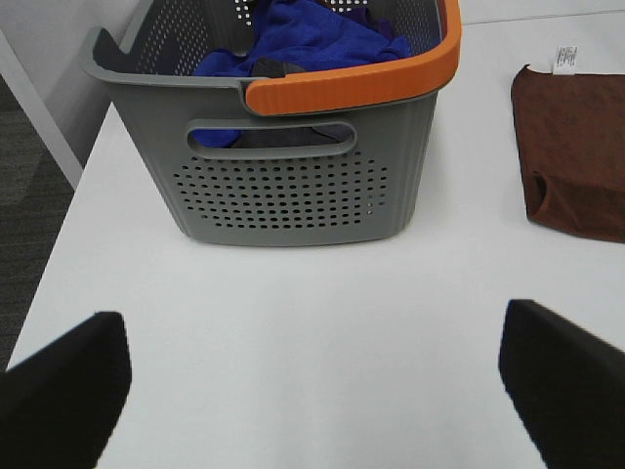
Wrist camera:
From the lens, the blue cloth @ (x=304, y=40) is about 58.5 cm away.
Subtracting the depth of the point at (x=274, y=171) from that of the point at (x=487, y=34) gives 30.7 cm.
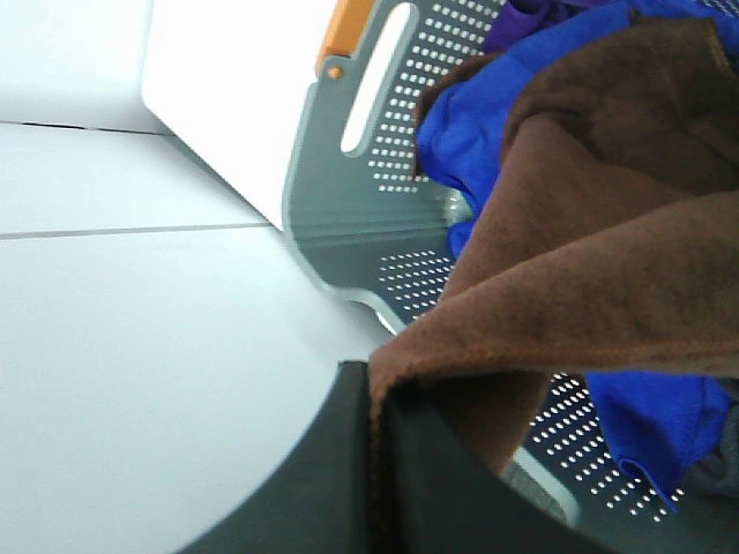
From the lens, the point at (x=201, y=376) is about 47.7 cm away.
